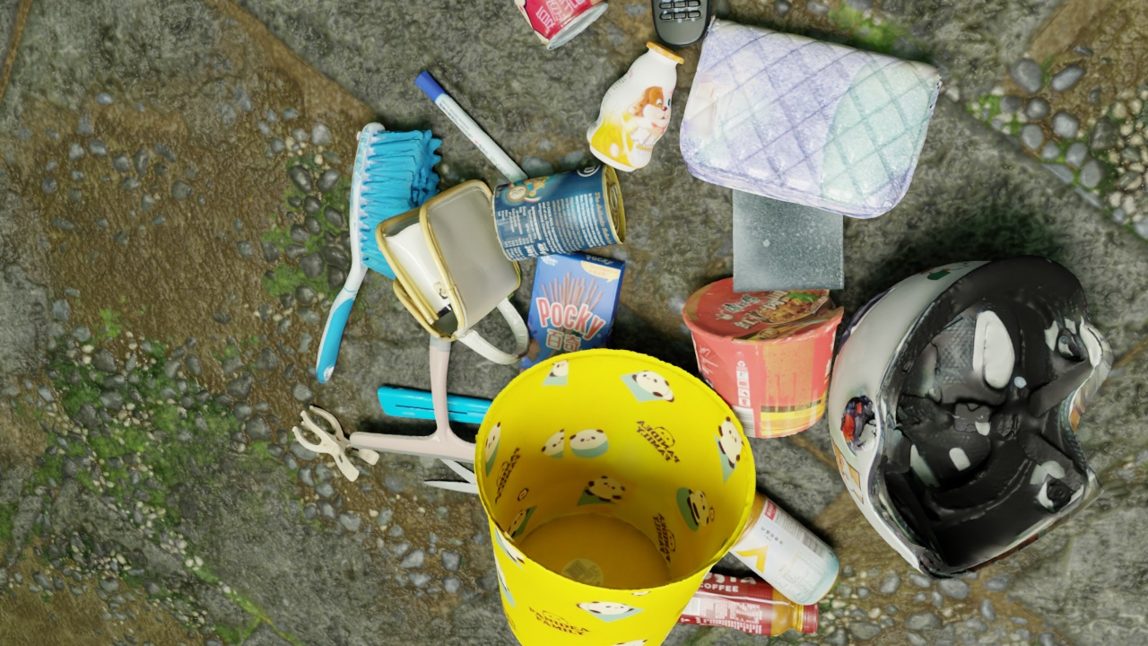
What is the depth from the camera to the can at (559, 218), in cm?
77.0
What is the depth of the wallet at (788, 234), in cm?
73.4
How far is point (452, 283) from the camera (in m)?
0.741
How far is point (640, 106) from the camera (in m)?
0.697
